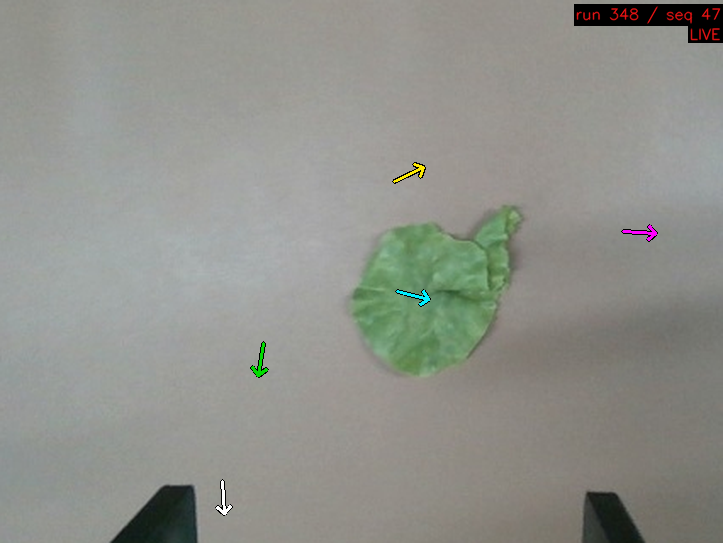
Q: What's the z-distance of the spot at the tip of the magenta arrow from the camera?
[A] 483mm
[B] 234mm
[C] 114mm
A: [A] 483mm
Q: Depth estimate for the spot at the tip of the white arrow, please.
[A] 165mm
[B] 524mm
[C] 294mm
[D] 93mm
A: [B] 524mm
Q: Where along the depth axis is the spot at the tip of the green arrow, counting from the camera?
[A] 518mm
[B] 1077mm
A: [A] 518mm
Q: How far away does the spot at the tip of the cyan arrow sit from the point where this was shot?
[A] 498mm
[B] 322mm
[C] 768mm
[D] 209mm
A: [A] 498mm
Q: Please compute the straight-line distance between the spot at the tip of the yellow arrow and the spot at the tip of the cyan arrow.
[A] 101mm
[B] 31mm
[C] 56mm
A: [A] 101mm
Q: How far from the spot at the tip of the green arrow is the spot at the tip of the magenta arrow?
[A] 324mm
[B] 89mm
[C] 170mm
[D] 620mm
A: [A] 324mm
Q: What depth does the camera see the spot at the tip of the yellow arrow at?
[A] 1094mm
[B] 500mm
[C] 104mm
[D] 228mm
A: [B] 500mm
